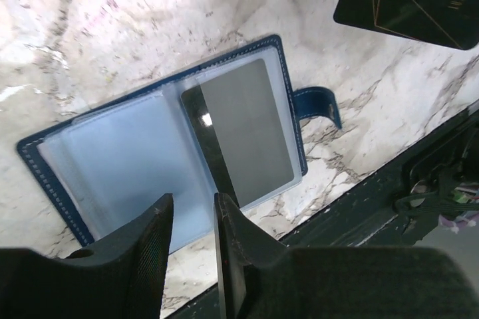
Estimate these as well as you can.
Q1. Suppose someone pokes the dark card near 442,22 so it slides right in the picture; does it go toward the centre or away from the centre of the frame?
Options: away from the centre | toward the centre
A1. away from the centre

Q2. When the dark card near 442,22 is dragged toward the photo's centre, which side of it leads, right or left?
Options: left | right
A2. left

